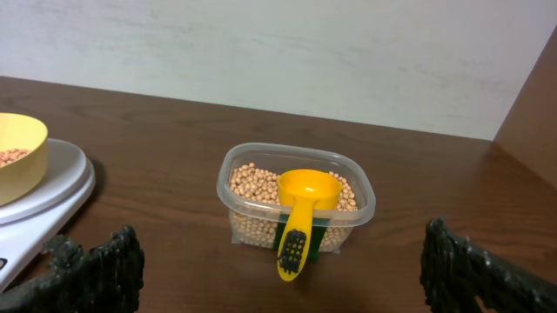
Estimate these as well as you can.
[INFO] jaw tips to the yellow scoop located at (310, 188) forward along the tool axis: 7.4 in.
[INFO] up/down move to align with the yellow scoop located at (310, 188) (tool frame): 3.4 in down.
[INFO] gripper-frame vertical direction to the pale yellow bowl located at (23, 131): Down.
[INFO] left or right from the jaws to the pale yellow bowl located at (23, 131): Left.
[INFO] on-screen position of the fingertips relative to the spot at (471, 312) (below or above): Above.
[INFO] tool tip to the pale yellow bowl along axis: 8.1 in.
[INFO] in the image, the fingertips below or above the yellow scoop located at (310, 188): Below.
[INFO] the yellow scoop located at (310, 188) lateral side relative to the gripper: Right.
